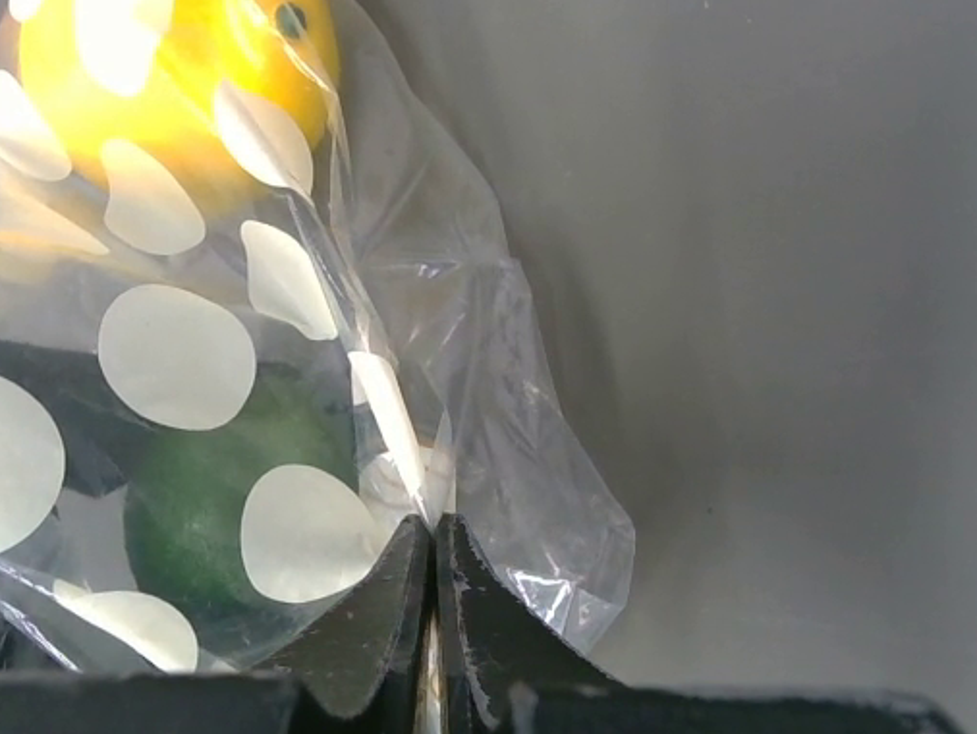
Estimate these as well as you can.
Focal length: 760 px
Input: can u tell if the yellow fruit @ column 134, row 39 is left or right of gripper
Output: left
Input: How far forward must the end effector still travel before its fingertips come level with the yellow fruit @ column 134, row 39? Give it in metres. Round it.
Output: 0.10 m
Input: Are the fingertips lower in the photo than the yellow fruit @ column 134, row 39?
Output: yes
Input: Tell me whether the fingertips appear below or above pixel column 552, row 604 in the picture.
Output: above
